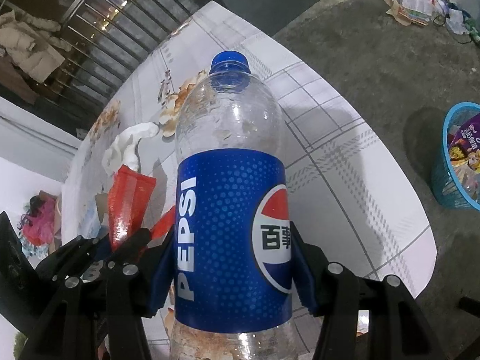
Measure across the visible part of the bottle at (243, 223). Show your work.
Actual size: about 5.2 cm
Endpoints: (176, 223), (288, 223)
Apparent size = 288 - 176 = 112 px
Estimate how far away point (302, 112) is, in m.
0.17
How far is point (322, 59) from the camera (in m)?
0.73
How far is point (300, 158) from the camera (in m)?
0.16
